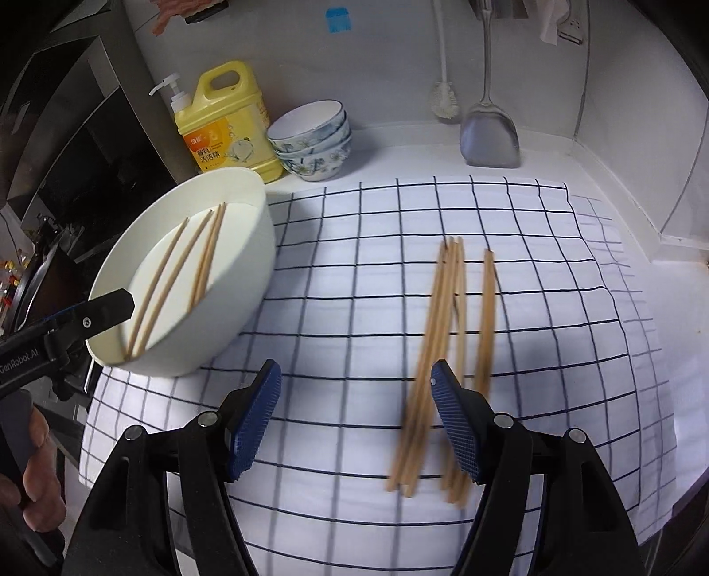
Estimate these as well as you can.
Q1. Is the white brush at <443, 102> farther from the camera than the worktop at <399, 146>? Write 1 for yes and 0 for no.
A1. 0

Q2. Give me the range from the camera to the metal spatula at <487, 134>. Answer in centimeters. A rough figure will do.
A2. 29cm

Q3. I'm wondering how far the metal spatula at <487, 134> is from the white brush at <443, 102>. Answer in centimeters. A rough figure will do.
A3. 10cm

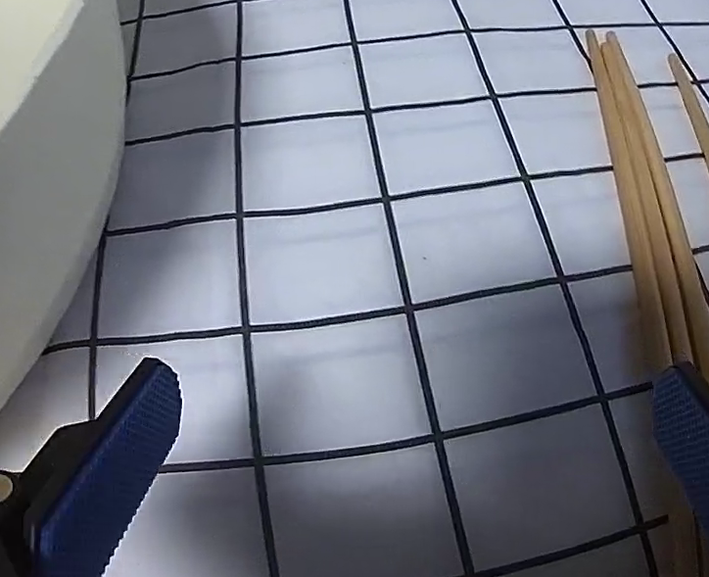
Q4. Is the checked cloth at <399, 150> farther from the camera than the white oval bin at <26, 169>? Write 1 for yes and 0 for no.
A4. 1

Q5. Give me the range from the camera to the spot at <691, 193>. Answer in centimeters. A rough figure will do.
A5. 19cm

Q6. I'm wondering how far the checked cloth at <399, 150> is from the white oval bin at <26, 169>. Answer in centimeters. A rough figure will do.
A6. 12cm

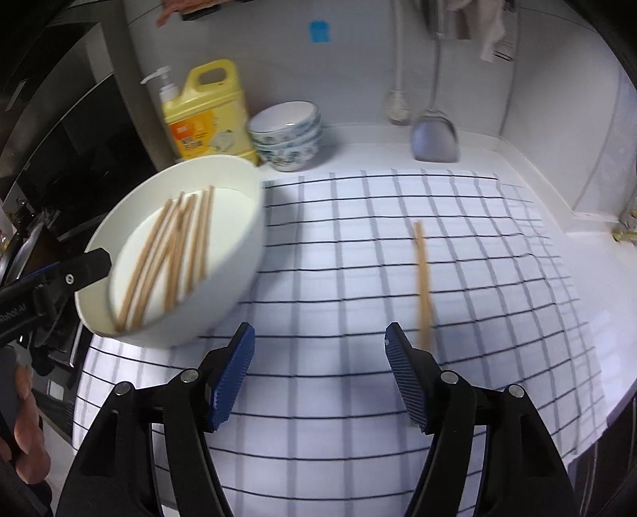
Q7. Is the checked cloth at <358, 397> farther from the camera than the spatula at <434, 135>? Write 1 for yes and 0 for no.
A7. 0

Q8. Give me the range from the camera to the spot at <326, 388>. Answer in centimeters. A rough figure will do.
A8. 20cm

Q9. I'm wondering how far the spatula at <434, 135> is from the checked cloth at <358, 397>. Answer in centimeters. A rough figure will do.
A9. 40cm

